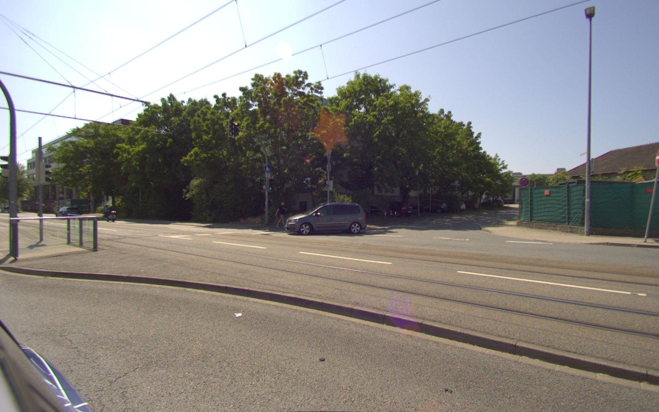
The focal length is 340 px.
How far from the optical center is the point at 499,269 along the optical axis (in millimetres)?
7466

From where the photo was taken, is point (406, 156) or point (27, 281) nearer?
point (27, 281)

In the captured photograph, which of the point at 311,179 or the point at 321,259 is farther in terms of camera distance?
the point at 311,179

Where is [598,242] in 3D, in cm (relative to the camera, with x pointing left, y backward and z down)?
(-1005, -1254, 135)

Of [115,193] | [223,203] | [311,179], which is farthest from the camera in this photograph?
[115,193]

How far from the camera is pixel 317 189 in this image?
85.2 feet

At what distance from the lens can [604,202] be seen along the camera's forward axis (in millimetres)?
14653

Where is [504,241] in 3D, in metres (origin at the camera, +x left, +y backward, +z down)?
(-7.33, -13.98, 1.46)

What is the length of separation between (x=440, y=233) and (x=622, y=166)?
90.7 feet

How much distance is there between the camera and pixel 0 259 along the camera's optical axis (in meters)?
10.1

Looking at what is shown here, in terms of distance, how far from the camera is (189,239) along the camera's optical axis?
14243mm

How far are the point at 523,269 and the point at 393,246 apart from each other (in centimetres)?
552

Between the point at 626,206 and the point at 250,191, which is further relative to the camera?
the point at 250,191

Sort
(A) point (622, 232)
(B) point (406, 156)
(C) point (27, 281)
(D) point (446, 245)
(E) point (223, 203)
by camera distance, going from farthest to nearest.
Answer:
(B) point (406, 156)
(E) point (223, 203)
(A) point (622, 232)
(D) point (446, 245)
(C) point (27, 281)

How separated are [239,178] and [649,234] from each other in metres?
22.8

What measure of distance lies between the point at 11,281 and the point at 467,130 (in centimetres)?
3535

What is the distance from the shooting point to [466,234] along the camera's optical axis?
17333 millimetres

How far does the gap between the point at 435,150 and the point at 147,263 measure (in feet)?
91.7

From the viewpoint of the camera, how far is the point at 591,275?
6735 millimetres

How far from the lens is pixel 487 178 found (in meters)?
49.0

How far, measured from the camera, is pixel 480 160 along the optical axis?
129ft

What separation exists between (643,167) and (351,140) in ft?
83.0

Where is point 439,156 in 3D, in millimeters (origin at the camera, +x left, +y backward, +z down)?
(-12080, -35901, -4942)
